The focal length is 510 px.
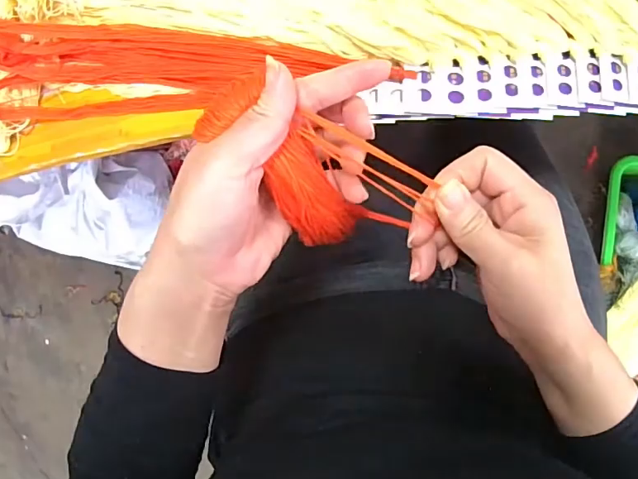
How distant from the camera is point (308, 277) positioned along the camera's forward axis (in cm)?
44.3

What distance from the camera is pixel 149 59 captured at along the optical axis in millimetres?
361

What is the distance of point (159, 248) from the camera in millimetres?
237

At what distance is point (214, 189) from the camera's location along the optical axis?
8.83 inches

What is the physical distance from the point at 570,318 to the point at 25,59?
0.456m

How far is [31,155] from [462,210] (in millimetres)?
384

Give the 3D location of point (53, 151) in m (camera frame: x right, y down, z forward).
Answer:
(-0.238, -0.083, 0.405)

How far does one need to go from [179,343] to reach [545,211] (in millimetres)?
205

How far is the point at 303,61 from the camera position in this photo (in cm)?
32.9

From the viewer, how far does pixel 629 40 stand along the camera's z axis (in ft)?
0.971

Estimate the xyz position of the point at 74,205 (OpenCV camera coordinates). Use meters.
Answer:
(-0.466, -0.074, 0.886)

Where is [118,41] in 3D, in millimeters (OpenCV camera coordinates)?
(-161, -158, 359)

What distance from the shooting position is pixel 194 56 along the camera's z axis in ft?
1.150

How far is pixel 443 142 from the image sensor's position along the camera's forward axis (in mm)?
570

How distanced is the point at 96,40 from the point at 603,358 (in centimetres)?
42.6

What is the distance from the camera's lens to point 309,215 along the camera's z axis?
0.263m
